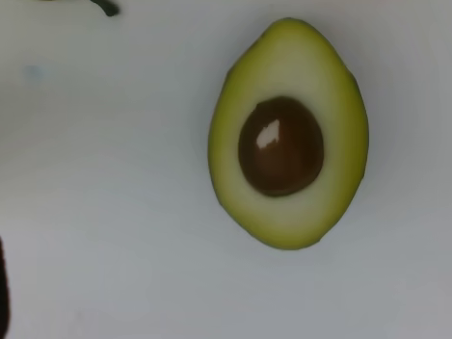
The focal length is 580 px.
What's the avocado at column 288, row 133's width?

Around 0.077 metres

